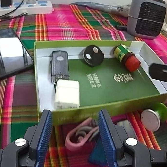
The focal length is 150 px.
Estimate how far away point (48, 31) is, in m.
0.34
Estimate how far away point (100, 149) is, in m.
0.15
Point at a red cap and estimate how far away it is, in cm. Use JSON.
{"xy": [133, 64], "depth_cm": 25.6}
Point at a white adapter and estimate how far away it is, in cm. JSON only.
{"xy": [67, 94], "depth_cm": 19.3}
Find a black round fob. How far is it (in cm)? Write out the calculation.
Location: (93, 55)
Endpoints: (86, 47), (99, 64)
Apparent size = √((99 - 86)² + (64 - 47)²) = 21 px
Physical size ≈ 4.0 cm
Depth = focal length × physical size / apparent size = 150 × 4.0 / 21 = 28.6 cm
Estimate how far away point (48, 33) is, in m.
0.34
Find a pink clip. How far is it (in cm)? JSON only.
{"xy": [78, 134], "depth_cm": 16.7}
